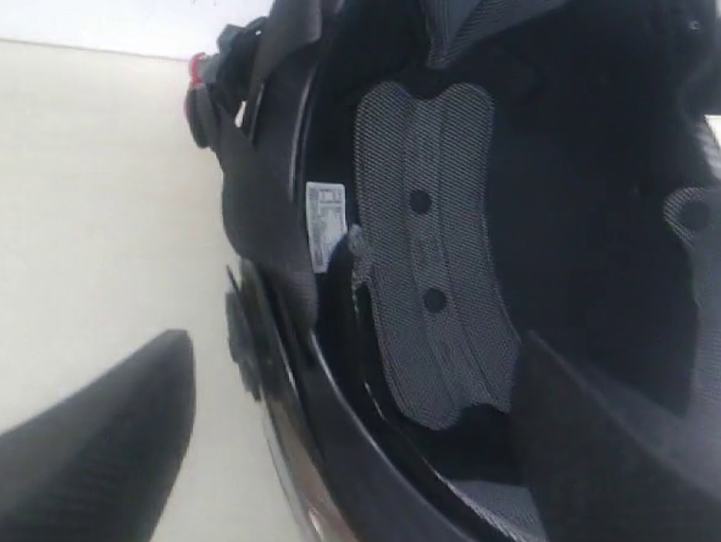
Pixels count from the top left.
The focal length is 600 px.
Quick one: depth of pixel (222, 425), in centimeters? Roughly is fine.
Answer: 29
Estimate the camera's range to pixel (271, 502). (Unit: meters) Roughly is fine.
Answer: 0.28
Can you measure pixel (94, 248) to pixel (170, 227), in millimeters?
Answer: 37
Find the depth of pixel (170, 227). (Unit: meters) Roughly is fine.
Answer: 0.31
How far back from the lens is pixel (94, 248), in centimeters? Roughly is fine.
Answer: 30
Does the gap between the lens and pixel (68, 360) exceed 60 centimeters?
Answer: no
